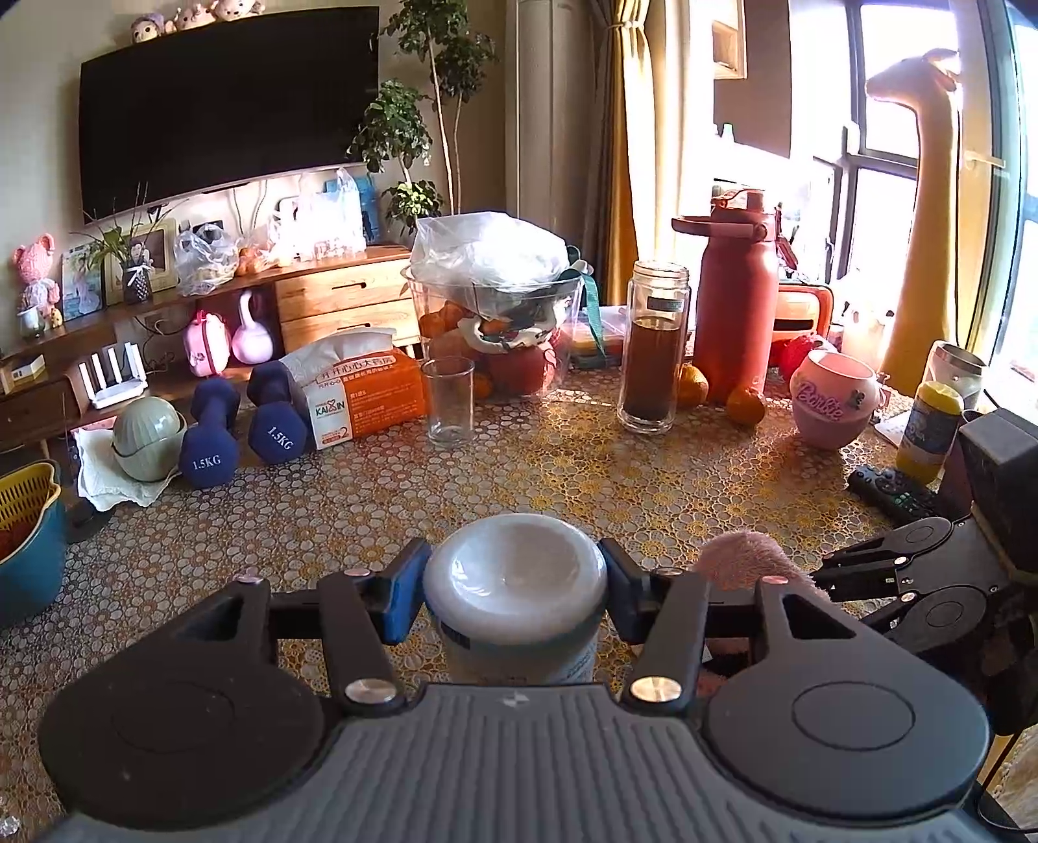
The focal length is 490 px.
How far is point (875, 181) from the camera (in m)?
1.946
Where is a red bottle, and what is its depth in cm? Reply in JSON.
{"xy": [736, 291], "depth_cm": 50.2}
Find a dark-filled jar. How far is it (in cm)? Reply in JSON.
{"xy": [652, 356], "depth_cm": 47.4}
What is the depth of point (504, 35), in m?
1.399
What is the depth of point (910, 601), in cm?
15.3
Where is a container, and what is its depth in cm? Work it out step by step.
Pixel: (516, 587)
Edges: (425, 599), (605, 599)
Size in pixels = 605 − 425 = 180 px
Real size ≈ 4.6 cm
Depth = focal length × real size / size in pixels = 490 × 4.6 / 180 = 12.5 cm
